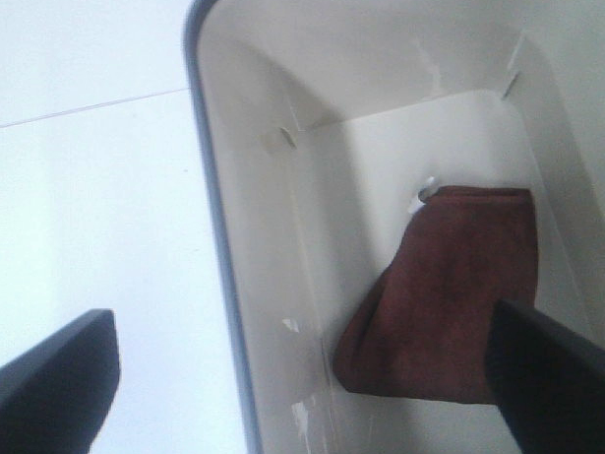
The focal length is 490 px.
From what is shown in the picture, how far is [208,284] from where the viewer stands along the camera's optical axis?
453 millimetres

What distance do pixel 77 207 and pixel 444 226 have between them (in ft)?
1.144

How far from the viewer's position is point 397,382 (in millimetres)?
377

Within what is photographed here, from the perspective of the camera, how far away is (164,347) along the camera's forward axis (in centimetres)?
45.1

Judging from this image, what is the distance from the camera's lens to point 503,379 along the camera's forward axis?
11.4 cm

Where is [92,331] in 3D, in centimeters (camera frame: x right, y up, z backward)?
(-4.5, -2.2, -10.6)

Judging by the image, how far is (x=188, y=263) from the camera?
1.506 ft

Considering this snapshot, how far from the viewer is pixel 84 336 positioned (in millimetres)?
102

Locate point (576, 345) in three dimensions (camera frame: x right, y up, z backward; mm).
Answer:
(53, -23, -96)

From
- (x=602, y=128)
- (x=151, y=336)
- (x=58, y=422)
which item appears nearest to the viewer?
(x=58, y=422)

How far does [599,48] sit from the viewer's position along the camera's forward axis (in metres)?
0.294

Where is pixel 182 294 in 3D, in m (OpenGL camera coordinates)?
(-0.111, -0.062, -0.455)

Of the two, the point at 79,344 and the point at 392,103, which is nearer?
the point at 79,344

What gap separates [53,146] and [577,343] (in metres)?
0.519

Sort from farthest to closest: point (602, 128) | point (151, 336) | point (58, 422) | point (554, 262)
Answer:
point (151, 336) > point (554, 262) > point (602, 128) > point (58, 422)

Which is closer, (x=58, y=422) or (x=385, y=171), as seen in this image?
(x=58, y=422)

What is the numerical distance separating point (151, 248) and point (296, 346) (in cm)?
19.6

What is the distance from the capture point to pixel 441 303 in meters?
0.381

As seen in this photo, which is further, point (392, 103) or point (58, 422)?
point (392, 103)

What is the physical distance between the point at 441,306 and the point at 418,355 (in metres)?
0.040

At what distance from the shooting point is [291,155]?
45.2 centimetres

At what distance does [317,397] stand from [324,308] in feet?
0.238

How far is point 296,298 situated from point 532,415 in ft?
0.940
